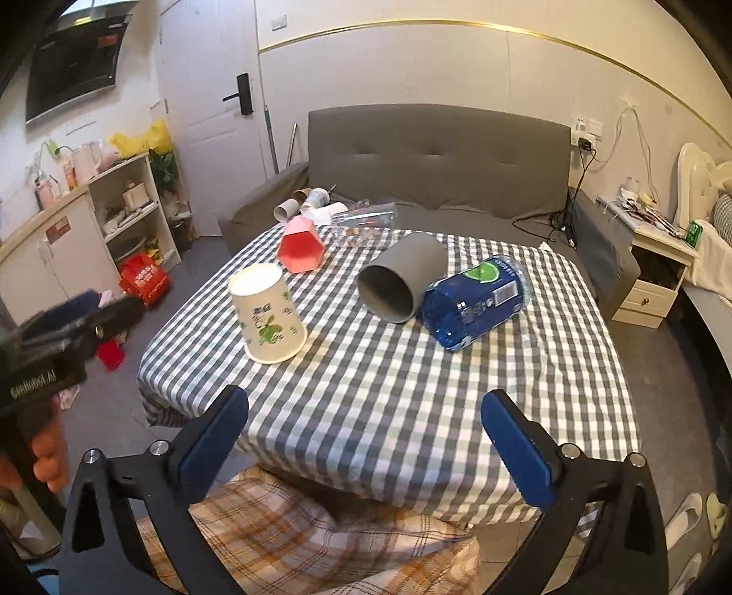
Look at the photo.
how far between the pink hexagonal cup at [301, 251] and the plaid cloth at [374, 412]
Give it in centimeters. It's about 24.9 cm.
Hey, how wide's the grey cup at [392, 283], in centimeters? Just about 5.7 cm.
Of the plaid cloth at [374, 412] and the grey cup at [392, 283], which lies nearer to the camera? The plaid cloth, it seems.
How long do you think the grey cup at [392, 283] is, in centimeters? Around 11.3 cm long.
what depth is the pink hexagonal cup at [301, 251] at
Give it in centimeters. Its depth is about 38.2 cm.
